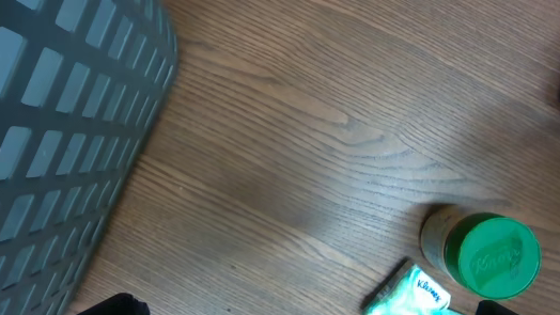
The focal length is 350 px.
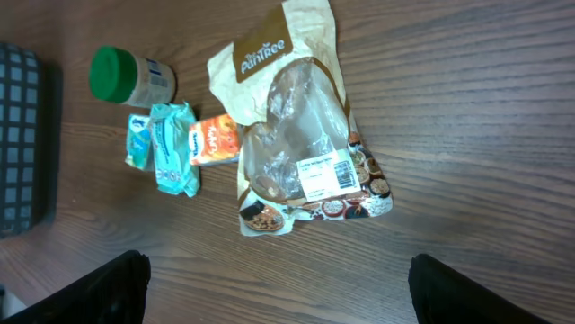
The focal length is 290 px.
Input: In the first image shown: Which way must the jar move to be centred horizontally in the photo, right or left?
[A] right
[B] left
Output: [B]
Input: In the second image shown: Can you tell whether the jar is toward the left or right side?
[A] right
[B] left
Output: [B]
